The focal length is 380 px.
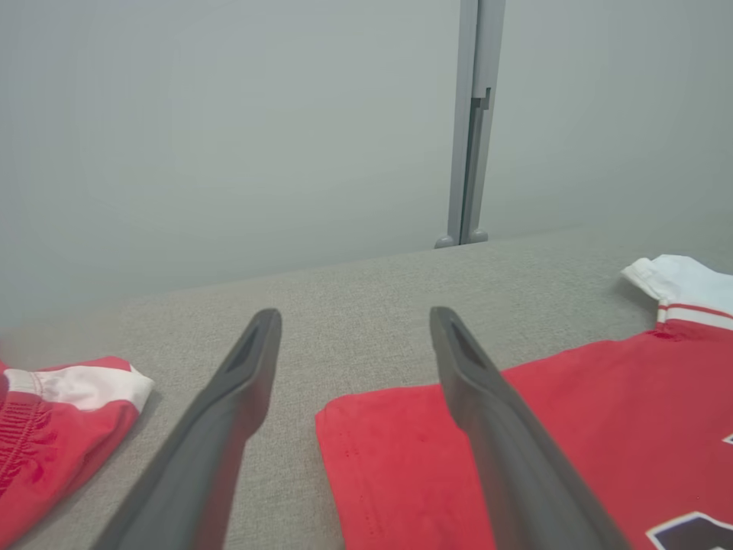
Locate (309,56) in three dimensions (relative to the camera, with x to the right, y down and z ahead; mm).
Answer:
(-79, -306, 517)

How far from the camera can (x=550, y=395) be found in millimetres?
227

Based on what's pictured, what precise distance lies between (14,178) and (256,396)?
637 mm

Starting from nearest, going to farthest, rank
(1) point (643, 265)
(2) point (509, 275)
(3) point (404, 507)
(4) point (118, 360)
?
1. (3) point (404, 507)
2. (4) point (118, 360)
3. (1) point (643, 265)
4. (2) point (509, 275)

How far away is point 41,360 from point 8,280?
383mm

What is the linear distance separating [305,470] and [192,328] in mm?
181

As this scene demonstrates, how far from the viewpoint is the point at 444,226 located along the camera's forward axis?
724mm

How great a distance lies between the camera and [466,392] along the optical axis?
0.080 metres

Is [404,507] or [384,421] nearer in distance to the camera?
[404,507]

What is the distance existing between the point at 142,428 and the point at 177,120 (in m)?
0.436

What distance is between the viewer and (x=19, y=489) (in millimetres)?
184

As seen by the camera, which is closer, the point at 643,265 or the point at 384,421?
the point at 384,421

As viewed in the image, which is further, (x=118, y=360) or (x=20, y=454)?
(x=118, y=360)

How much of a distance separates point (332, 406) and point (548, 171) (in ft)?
2.189

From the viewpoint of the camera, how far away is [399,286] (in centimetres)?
36.2

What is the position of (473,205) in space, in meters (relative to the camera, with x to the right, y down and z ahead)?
(0.203, -0.131, 0.720)

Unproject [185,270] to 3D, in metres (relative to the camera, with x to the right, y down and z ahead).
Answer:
(-0.304, -0.008, 0.631)

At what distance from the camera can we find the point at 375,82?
0.558m

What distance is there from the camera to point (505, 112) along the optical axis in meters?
0.637

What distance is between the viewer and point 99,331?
1.125ft

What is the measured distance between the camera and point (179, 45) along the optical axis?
46.9cm

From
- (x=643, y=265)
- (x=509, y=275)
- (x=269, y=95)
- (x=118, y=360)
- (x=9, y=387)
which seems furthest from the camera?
(x=269, y=95)

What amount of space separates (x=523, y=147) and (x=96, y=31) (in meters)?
0.662
